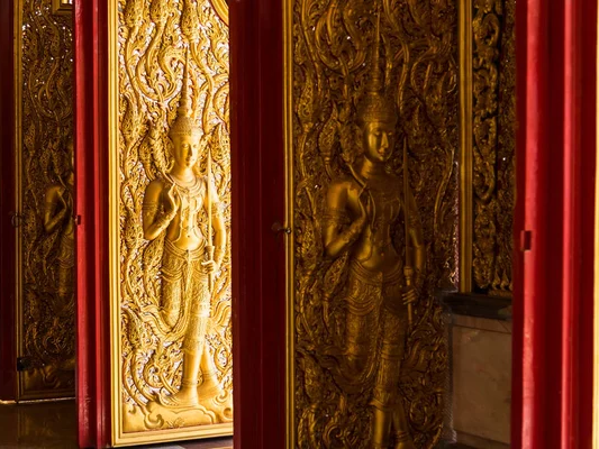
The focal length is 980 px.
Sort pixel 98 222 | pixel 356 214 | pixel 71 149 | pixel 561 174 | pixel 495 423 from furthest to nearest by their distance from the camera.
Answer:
pixel 71 149, pixel 98 222, pixel 356 214, pixel 495 423, pixel 561 174

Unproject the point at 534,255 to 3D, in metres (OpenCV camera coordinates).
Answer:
(0.48, 0.06, 2.01)

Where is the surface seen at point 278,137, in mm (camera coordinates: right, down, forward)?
(-84, -341, 3836)

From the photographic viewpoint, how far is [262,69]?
12.6ft

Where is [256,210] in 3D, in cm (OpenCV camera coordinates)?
(-17, -6, 389)

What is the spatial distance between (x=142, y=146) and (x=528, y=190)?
10.9 feet

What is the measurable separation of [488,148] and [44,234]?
4.15m

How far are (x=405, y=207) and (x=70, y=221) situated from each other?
351 centimetres

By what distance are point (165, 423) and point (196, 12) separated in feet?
7.11

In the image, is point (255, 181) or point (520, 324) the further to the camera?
point (255, 181)

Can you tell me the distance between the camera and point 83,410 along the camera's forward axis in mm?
5051

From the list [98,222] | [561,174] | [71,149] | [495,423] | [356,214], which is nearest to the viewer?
[561,174]

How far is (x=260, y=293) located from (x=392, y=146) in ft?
2.87

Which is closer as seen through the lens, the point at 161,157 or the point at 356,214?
the point at 356,214

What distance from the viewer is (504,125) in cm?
286

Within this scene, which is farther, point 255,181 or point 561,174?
point 255,181

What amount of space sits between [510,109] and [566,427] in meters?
1.12

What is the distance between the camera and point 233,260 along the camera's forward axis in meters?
4.00

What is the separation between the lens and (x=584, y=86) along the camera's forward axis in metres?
1.96

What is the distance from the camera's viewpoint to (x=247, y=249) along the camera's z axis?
12.9 ft

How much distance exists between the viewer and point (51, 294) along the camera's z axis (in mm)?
6435

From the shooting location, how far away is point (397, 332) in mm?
3447

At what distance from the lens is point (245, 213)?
12.8 feet
